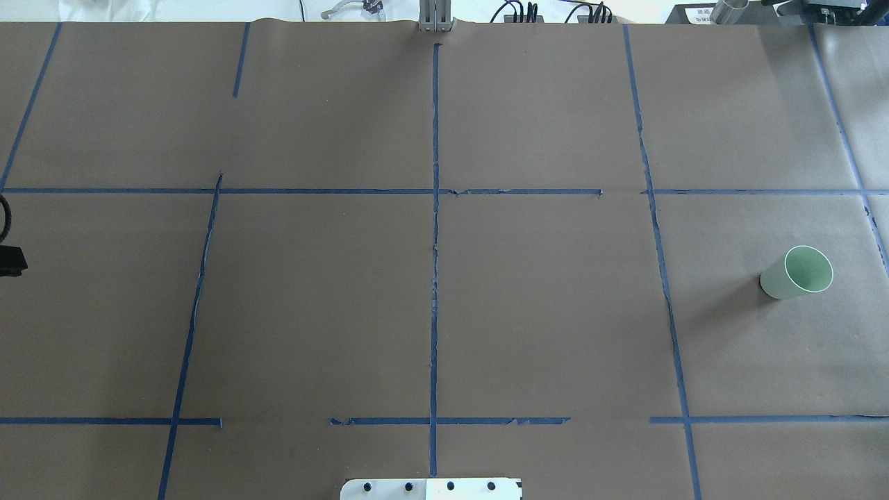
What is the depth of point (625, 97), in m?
0.977
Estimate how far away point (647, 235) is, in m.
0.867
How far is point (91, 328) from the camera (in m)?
0.798
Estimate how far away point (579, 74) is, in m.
0.991
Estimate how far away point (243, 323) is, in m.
0.807
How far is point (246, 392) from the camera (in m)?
0.766
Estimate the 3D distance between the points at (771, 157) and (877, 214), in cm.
20.7
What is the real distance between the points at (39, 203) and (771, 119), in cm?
139.8
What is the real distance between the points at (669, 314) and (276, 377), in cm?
65.7
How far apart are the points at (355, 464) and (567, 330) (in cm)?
39.6
